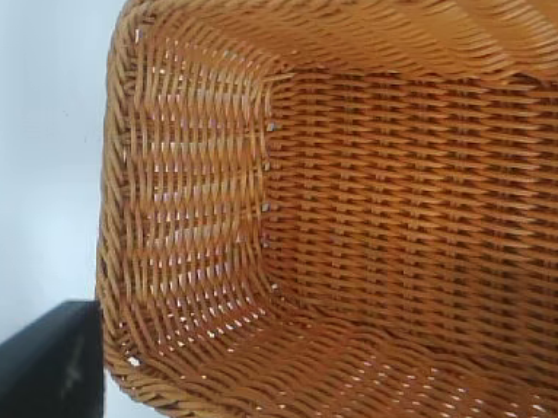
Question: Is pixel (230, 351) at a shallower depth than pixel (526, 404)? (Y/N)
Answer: N

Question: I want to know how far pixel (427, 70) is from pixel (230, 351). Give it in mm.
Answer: about 158 millimetres

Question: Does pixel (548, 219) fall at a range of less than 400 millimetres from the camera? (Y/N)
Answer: Y

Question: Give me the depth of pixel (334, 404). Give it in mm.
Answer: about 304 millimetres

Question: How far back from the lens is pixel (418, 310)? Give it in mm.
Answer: about 332 millimetres

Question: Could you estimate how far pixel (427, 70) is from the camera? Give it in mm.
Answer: about 315 millimetres

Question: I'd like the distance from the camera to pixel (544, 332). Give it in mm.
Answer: about 289 millimetres

